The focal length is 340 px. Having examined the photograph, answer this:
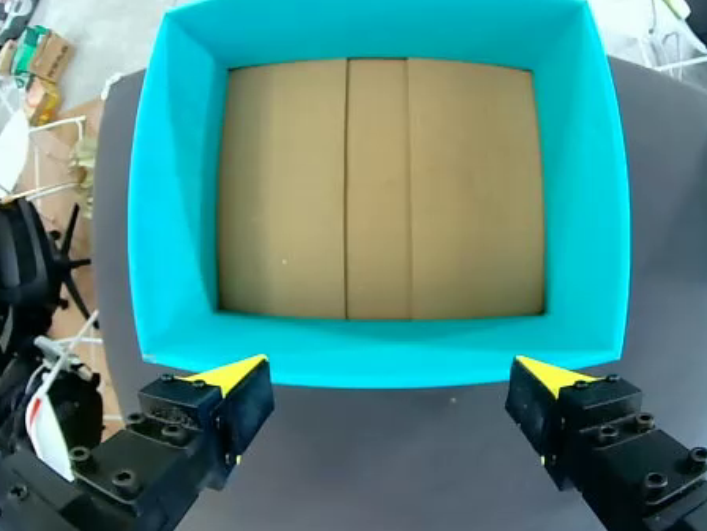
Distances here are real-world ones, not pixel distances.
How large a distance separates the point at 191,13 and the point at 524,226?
394mm

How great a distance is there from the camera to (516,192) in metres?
0.313

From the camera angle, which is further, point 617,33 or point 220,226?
point 617,33

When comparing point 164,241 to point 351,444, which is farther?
point 351,444

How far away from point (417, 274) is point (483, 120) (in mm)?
177

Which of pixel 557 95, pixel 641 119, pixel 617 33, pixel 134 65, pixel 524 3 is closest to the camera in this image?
pixel 524 3

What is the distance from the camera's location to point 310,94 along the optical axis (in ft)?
1.061

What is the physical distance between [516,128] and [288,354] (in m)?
0.315

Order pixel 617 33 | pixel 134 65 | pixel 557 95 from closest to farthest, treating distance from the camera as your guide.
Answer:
pixel 557 95, pixel 617 33, pixel 134 65

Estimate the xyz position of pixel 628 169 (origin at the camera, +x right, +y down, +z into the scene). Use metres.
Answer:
(0.337, -0.112, 0.295)

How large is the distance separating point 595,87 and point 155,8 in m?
1.845

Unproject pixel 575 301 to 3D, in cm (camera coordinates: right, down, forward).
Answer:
(19.9, 3.7, 25.4)

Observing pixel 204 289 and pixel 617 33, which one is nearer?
pixel 204 289

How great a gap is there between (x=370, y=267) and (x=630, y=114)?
0.390 metres

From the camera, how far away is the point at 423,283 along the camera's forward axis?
0.331 metres

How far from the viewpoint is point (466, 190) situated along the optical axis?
1.044 ft

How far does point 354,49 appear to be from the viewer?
0.297 meters

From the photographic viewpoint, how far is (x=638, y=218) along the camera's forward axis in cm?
30.0

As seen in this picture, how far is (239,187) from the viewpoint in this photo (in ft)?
1.122

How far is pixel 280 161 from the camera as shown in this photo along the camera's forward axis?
33.4 centimetres

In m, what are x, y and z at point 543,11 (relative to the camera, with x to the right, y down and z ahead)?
(0.156, -0.214, 0.187)

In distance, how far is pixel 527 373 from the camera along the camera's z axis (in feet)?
0.298

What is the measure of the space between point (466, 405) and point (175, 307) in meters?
0.319
